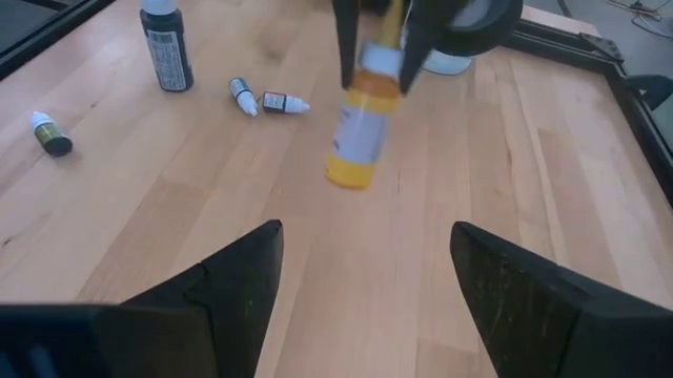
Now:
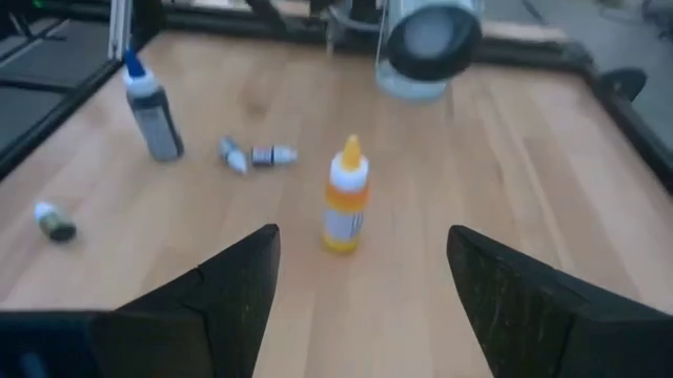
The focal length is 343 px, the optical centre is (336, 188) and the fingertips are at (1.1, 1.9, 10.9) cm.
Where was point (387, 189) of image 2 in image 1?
[396, 162]
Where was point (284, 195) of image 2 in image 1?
[291, 148]
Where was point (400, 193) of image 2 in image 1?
[408, 166]
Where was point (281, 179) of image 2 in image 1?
[290, 129]
